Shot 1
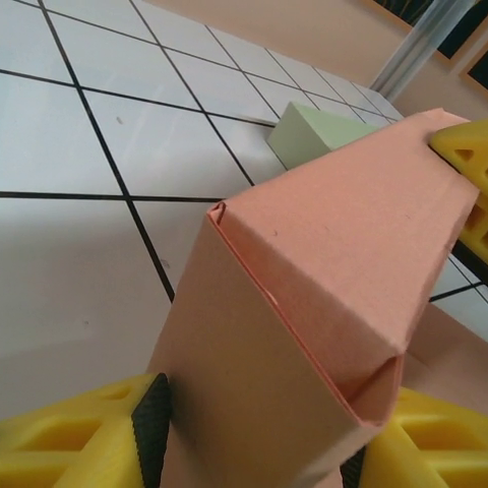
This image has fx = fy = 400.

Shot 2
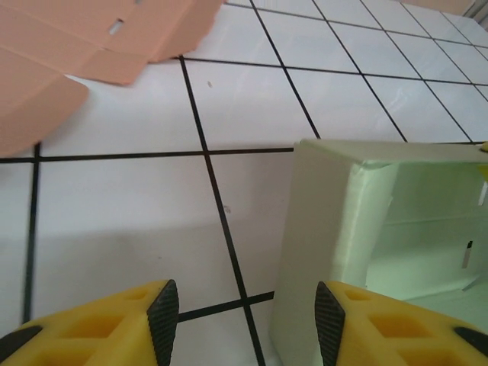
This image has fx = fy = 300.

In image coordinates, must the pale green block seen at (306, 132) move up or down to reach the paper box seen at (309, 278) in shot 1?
down
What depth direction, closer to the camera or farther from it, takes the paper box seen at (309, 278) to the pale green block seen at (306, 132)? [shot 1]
farther
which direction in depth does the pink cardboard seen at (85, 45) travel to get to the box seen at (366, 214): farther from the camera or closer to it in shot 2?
closer
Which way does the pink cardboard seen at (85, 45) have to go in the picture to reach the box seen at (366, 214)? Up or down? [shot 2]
down
